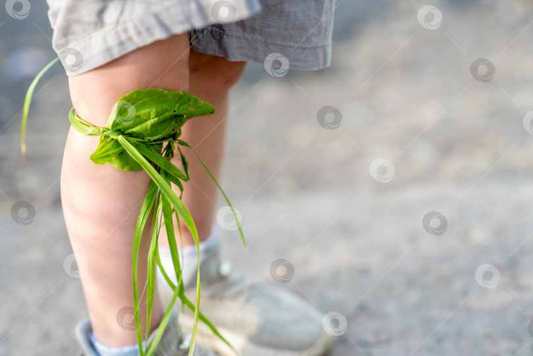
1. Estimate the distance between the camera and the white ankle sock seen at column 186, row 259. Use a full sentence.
Along the camera's viewing axis, the white ankle sock seen at column 186, row 259 is 638 mm out.
